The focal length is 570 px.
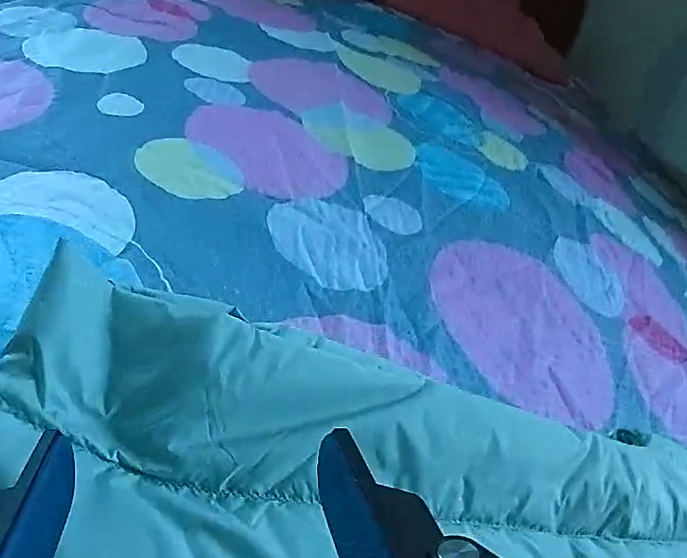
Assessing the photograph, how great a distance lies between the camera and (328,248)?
12.94 inches

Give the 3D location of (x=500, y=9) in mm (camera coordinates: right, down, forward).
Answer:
(392, -608, 1187)

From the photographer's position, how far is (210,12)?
604 millimetres

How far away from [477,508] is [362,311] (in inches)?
5.39

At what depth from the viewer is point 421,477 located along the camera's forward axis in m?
0.177

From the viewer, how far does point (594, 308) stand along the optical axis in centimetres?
42.3

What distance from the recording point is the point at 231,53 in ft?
1.703

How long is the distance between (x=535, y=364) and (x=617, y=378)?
0.284ft

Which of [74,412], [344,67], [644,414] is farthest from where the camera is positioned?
[344,67]

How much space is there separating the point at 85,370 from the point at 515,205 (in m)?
0.423

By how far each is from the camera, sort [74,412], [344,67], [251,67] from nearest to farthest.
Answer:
1. [74,412]
2. [251,67]
3. [344,67]

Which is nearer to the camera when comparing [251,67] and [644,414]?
[644,414]

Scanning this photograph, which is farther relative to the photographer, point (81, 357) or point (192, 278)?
point (192, 278)

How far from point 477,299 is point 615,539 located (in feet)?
0.594

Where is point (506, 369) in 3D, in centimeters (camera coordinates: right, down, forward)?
(9.5, 5.0, 31.8)

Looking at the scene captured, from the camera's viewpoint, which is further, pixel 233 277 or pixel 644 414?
pixel 644 414

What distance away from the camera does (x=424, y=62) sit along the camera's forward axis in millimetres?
759

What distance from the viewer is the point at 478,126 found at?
0.629m

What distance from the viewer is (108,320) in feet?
0.521

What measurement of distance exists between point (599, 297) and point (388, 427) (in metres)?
0.330

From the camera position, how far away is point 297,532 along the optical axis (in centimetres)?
15.1

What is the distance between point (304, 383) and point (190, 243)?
139mm

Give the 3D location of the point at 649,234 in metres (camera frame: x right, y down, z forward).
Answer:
(0.388, -0.057, 0.640)
